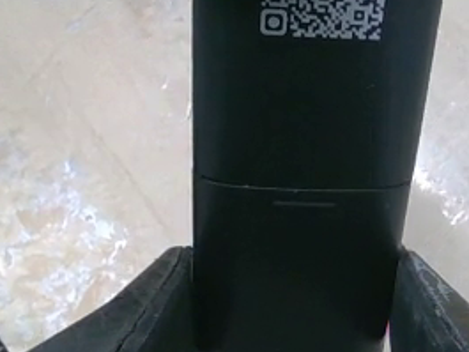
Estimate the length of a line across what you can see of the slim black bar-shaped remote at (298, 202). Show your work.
Actual span ≈ 3.8 cm
Endpoints: (193, 202), (406, 203)
Span in the image = √((406 - 193)² + (203 - 202)²) = 213 px
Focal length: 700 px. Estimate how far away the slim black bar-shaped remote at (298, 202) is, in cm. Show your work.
Distance = focal length × actual span / span in the image = 700 × 3.8 / 213 = 12.5 cm
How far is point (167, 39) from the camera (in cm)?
35.5
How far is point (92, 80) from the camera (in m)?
0.359
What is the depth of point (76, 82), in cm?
36.1
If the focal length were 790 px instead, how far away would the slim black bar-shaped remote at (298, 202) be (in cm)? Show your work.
Distance = focal length × actual span / span in the image = 790 × 3.8 / 213 = 14.1 cm
